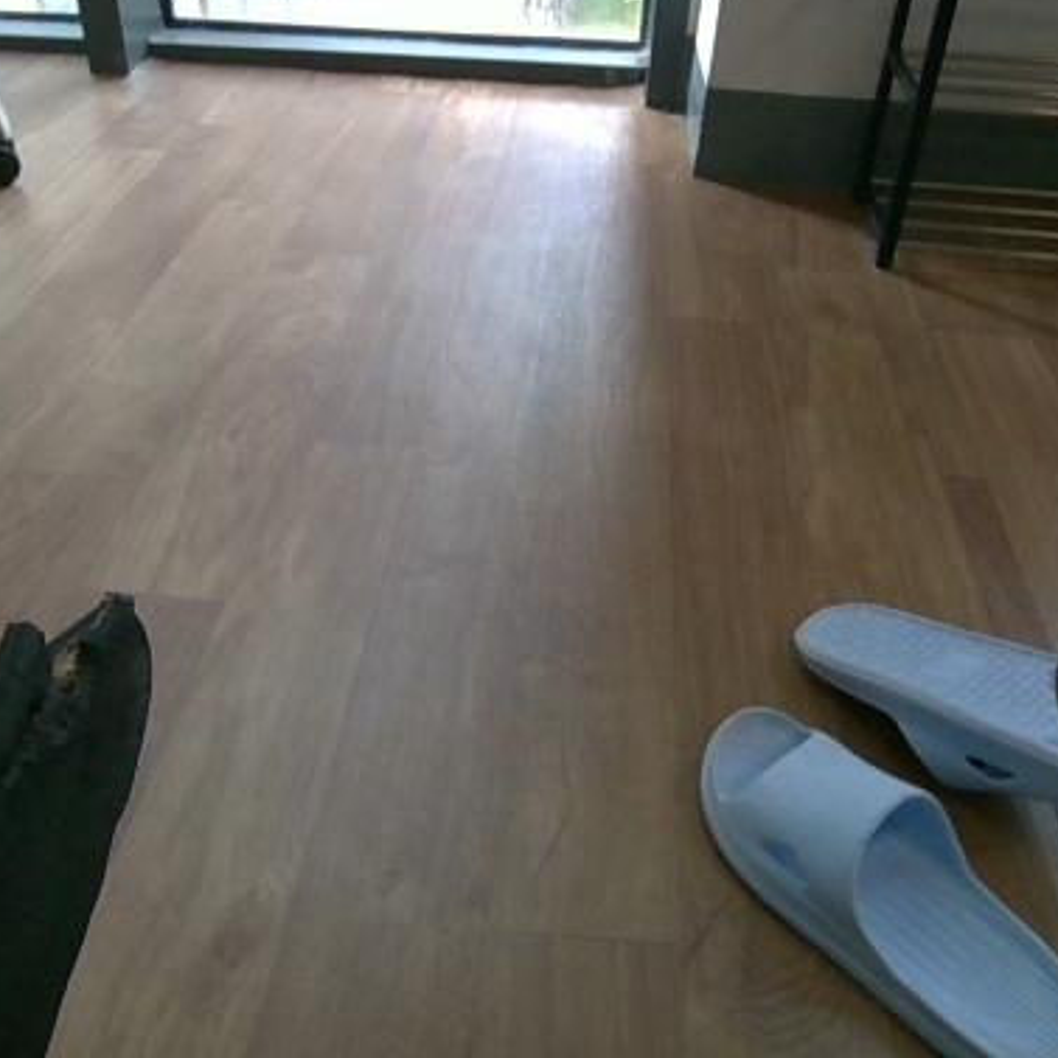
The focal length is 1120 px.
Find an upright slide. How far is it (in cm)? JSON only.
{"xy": [888, 879], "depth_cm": 58.2}
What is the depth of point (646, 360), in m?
1.072
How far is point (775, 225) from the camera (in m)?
1.347
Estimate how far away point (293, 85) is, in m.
1.792
